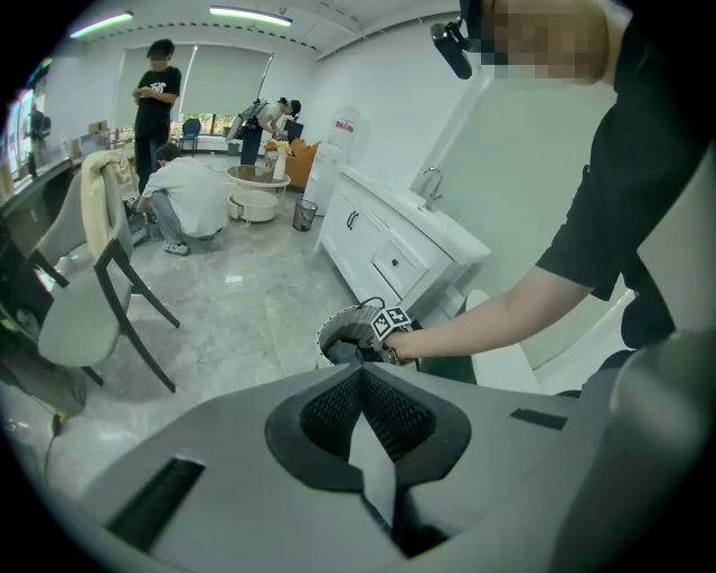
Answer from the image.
<question>Less than 200 centimeters between the lens and point <379, 232>?</question>
<answer>yes</answer>
<question>Less than 170 centimeters between the lens and point <482, 144>?</question>
<answer>yes</answer>
<question>Less than 200 centimeters between the lens and point <231, 284>?</question>
<answer>yes</answer>
<question>Less than 200 centimeters between the lens and point <333, 236>?</question>
<answer>yes</answer>
<question>Less than 58 centimeters between the lens and point <250, 325>?</question>
<answer>no</answer>
<question>Less than 200 centimeters between the lens and point <216, 196>?</question>
<answer>yes</answer>
